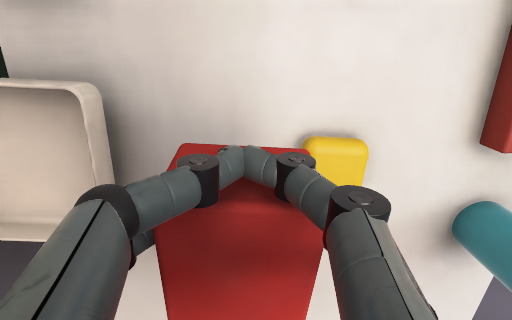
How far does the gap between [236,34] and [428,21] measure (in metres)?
0.153

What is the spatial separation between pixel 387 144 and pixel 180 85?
0.641 ft

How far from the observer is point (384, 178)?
0.267 m

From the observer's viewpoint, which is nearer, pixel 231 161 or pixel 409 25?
pixel 231 161

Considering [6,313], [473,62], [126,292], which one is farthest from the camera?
[126,292]

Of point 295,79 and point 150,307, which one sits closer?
point 295,79

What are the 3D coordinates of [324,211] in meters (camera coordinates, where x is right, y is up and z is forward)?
(0.022, -0.016, 0.085)

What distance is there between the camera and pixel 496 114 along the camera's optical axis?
0.763ft

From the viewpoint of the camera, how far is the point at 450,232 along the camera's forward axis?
29.3 centimetres

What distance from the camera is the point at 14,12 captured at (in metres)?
0.208

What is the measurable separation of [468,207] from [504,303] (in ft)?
1.287

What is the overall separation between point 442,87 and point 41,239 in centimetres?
36.5

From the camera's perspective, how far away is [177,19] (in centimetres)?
21.1

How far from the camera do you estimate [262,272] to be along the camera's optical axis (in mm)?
130

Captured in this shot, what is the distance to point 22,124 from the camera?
21.4 centimetres

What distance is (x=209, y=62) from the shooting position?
0.224 metres

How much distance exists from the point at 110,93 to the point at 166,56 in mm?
59

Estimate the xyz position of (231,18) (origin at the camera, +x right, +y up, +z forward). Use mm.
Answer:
(-19, 111, 212)

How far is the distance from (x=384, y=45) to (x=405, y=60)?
0.075 feet

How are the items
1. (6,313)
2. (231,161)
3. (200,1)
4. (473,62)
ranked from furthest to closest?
(473,62) → (200,1) → (231,161) → (6,313)

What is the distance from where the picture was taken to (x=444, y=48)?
22.3 cm

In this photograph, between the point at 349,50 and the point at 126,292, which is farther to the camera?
the point at 126,292

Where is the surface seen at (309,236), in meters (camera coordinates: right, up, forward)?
(0.024, -0.034, 0.119)
